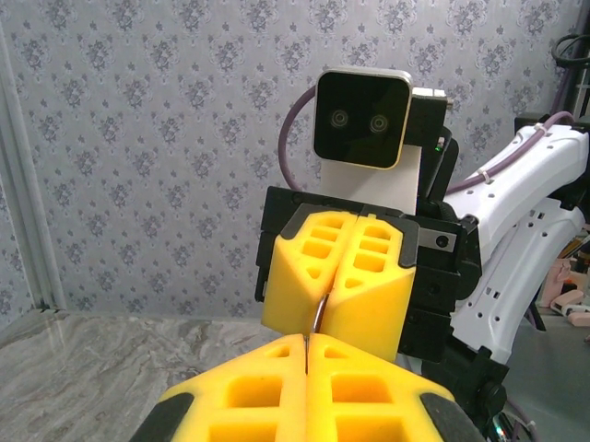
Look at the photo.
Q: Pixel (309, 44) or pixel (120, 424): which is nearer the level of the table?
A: Pixel (120, 424) is lower.
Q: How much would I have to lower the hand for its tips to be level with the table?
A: The tips are 14.0 in up.
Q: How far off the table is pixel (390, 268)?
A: Its height is 14.4 in.
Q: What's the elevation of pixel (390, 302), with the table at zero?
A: It's 14.1 in up.
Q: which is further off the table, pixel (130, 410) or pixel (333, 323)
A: It's pixel (333, 323).
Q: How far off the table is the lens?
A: The camera is at 16.5 in.
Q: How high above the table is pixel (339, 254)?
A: Its height is 14.5 in.
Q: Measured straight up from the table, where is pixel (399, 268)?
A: It's 14.4 in up.
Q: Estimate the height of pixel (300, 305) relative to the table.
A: It's 14.1 in up.
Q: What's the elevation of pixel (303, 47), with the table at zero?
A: Its height is 19.6 in.
